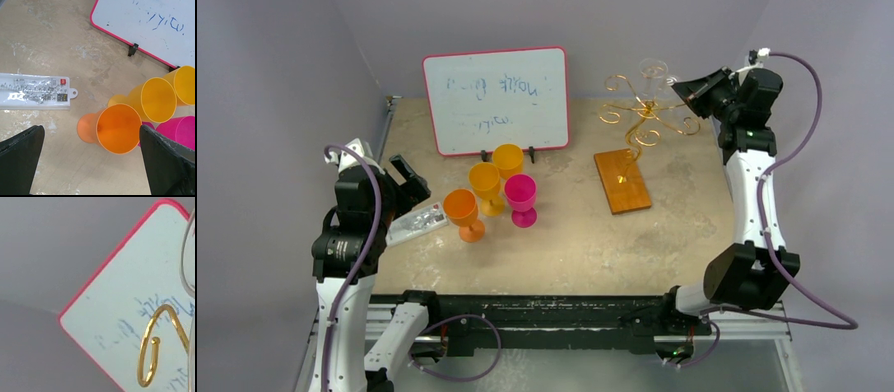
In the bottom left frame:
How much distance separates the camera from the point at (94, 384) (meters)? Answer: Approximately 1.054 m.
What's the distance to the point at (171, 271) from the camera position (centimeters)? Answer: I'd estimate 54.2 cm.
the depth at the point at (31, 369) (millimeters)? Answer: 1017 mm.
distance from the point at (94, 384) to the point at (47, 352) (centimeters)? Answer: 12.8 cm or so.
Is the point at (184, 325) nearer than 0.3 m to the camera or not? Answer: No
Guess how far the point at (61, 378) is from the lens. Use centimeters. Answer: Approximately 103.2 cm.
